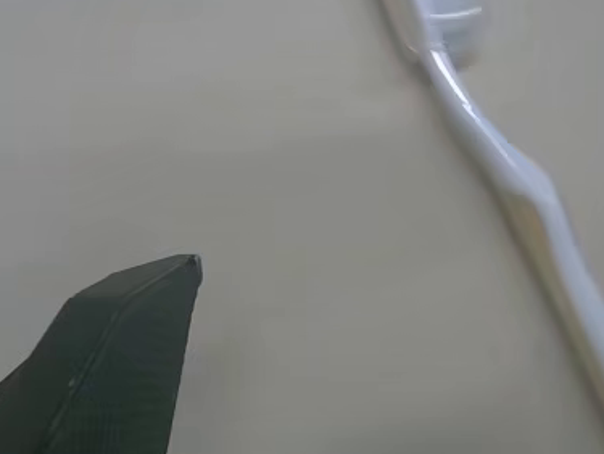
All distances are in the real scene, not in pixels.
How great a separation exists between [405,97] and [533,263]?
59 millimetres

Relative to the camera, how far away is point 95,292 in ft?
0.27

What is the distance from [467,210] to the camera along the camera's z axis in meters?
0.16

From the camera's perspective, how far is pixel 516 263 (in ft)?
0.51

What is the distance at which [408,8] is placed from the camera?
0.18 meters

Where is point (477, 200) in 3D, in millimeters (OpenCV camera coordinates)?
(46, -7, 163)

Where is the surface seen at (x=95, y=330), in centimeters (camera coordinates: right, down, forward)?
(-2.2, 1.1, 7.1)

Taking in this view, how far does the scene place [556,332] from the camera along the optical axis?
0.480 ft

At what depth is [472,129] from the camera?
16.7 centimetres

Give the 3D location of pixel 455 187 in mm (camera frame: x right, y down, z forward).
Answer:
(41, -10, 165)

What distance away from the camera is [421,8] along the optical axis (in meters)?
0.18

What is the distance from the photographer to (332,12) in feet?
0.61

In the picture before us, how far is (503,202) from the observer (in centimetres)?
16.0
